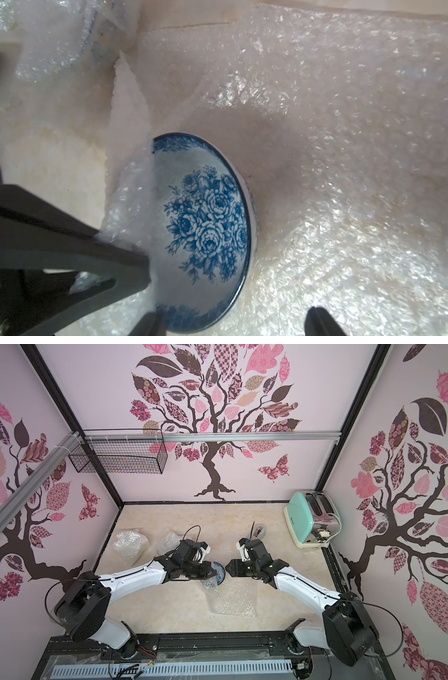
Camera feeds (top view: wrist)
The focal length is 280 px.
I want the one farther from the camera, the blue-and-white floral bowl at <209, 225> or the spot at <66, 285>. The blue-and-white floral bowl at <209, 225>.
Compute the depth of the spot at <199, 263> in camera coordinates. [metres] 0.196 metres.
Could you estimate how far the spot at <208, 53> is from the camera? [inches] 10.1 inches.
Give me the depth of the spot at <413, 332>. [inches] 5.8 inches.
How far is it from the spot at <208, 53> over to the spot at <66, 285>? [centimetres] 20.0 centimetres.
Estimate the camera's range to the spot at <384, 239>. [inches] 6.3 inches.
